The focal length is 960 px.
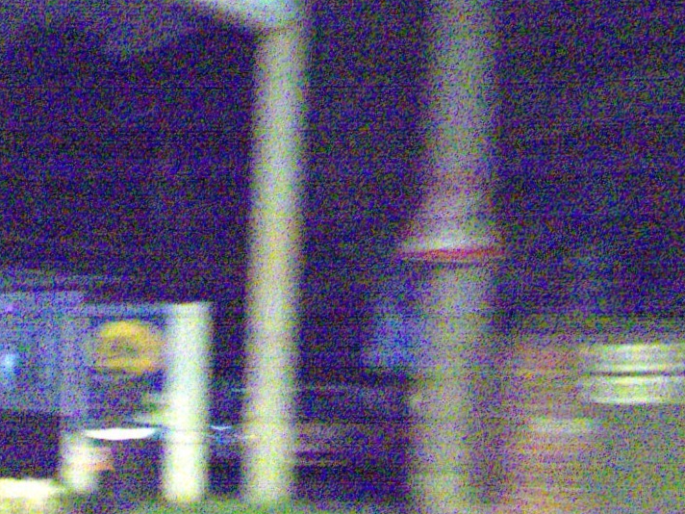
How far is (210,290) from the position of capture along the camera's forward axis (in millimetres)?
35585

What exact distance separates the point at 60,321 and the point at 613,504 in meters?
25.2

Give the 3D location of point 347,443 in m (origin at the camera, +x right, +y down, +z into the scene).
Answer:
(0.07, 2.87, 15.28)

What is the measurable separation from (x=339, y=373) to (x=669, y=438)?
49.0ft

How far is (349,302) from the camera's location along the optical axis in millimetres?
29762

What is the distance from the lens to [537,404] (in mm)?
7262

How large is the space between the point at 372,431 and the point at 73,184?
2560cm

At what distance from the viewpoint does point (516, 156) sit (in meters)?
9.11

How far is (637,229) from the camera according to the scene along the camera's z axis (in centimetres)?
1010

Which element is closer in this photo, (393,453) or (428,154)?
(428,154)

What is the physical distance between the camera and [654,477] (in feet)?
22.5

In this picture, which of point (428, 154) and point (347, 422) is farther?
point (347, 422)

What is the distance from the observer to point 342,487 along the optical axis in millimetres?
15222

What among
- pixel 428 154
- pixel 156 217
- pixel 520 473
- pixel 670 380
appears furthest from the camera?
pixel 156 217

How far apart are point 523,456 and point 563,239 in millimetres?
3872

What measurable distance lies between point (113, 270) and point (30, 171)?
10463 millimetres

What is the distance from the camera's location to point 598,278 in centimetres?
1046

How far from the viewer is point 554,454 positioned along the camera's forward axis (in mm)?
7084

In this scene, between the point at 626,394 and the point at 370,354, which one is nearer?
the point at 626,394

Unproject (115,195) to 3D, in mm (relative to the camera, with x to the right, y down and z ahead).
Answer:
(-9515, -2514, 39745)

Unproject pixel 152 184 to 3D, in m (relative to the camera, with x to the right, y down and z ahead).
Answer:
(-8.45, -3.14, 42.25)

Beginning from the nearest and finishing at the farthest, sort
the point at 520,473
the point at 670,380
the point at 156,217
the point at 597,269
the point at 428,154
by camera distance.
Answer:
the point at 670,380 → the point at 520,473 → the point at 428,154 → the point at 597,269 → the point at 156,217

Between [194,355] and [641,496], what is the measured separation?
4.31 meters
